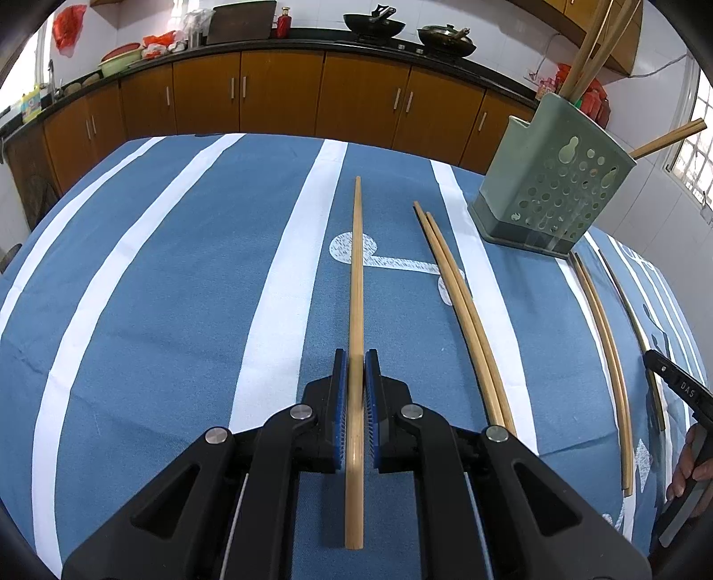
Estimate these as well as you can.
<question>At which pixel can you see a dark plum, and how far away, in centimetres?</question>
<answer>Not found.</answer>
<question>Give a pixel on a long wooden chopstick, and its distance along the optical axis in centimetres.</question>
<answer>(357, 277), 15.7cm</answer>
